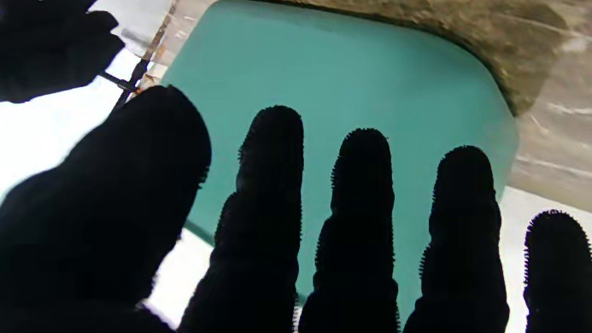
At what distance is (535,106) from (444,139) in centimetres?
9.4

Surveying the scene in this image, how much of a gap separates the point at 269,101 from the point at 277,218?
0.533ft

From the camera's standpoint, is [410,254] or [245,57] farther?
[245,57]

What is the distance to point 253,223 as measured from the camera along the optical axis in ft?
0.356

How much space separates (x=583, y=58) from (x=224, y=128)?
190mm

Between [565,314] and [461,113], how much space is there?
139 millimetres

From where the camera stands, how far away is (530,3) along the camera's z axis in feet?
0.598

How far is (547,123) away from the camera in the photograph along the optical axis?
29.8 centimetres

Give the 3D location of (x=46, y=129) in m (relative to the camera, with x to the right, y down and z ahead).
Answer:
(-1.058, -0.164, 2.028)

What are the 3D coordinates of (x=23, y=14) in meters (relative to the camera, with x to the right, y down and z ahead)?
(-0.142, -0.080, 0.244)

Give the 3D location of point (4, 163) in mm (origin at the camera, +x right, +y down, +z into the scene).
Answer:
(-1300, -20, 2153)

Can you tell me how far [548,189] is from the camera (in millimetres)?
465

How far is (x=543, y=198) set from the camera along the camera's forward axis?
1.654 feet

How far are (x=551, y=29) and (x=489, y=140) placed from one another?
78mm

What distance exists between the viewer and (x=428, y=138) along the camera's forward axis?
222 millimetres

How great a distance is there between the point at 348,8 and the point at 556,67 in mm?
116

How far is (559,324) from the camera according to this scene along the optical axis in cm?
10.8

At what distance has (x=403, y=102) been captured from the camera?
0.224 m

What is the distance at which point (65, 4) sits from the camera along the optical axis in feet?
0.839

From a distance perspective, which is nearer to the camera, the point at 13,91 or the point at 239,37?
the point at 13,91
